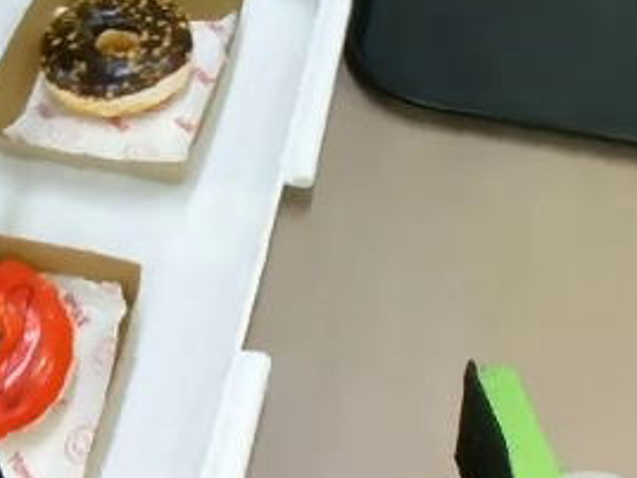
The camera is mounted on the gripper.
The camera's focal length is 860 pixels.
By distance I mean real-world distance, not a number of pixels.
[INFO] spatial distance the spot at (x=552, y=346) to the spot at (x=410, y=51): 20.8 cm.
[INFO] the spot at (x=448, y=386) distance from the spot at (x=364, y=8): 25.5 cm.
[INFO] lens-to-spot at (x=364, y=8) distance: 54.6 cm.
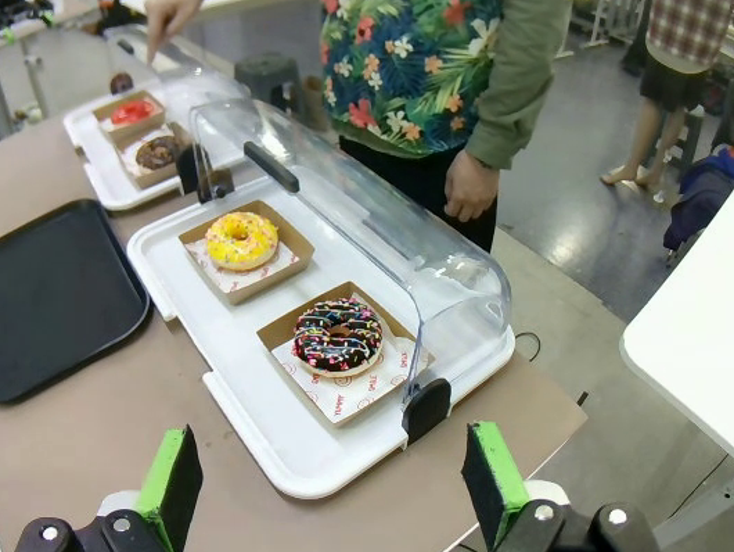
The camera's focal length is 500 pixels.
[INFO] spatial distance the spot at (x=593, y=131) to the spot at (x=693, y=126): 123.1 cm.
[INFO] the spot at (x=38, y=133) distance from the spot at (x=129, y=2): 137.7 cm.
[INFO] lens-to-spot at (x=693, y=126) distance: 147.7 cm.
